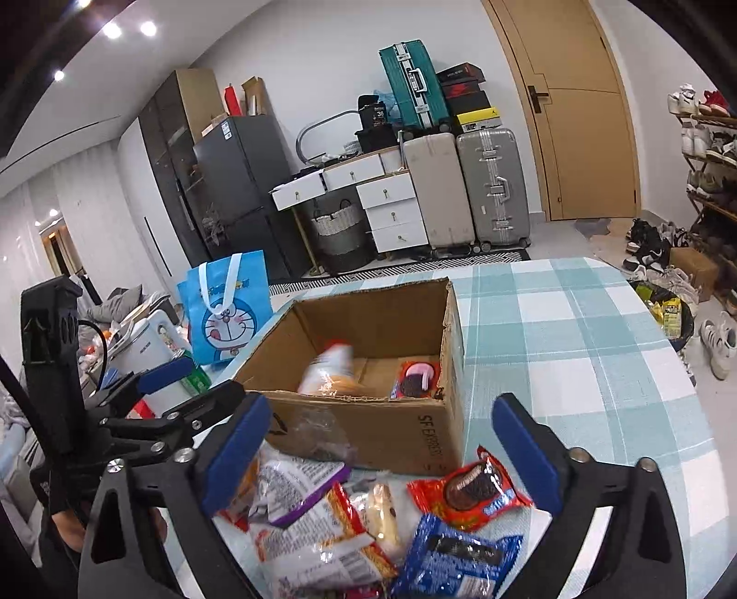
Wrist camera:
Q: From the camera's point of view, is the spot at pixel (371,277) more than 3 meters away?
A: No
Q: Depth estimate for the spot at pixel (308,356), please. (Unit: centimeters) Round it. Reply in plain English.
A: The range from the camera to the spot at pixel (308,356) is 35 centimeters.
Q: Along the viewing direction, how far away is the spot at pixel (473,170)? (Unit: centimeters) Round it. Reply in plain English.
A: The depth of the spot at pixel (473,170) is 141 centimeters.
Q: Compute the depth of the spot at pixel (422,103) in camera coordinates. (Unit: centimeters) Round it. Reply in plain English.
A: Along the camera's viewing axis, the spot at pixel (422,103) is 129 centimeters out.
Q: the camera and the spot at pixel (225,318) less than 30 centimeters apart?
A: No
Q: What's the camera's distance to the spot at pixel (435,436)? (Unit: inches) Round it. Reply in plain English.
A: Looking through the camera, the spot at pixel (435,436) is about 7 inches away.
